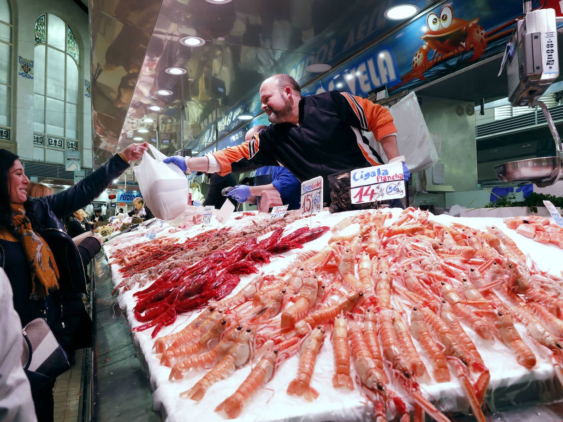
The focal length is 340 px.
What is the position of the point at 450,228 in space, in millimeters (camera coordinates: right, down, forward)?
(930, 98, 1902)

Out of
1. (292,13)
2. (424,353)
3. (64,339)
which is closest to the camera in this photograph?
(424,353)

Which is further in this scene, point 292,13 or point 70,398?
point 292,13

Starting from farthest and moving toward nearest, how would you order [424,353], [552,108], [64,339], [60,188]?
[60,188]
[552,108]
[64,339]
[424,353]

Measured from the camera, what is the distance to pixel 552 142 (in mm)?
7356

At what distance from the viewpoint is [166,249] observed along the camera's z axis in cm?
306

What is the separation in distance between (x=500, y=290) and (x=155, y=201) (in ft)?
7.48

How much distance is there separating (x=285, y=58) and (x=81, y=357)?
4848 millimetres

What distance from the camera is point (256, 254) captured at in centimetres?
201

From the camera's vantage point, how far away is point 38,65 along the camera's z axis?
17.3 m

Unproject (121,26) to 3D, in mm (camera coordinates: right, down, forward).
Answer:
(-1407, -1622, 2970)

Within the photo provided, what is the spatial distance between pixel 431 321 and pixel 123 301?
157 cm

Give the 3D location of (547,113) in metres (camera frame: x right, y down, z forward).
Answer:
(1.73, -0.63, 2.26)

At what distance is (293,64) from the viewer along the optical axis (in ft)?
17.1

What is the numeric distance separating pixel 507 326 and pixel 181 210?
7.66ft

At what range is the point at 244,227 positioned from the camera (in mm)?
3076

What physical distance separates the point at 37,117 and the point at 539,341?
2255 cm

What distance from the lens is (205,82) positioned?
572 centimetres

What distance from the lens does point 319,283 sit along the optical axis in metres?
1.34

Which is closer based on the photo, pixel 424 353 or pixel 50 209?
pixel 424 353

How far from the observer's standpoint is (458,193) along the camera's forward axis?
196 inches

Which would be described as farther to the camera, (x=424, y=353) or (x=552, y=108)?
(x=552, y=108)

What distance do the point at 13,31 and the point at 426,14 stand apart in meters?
18.2
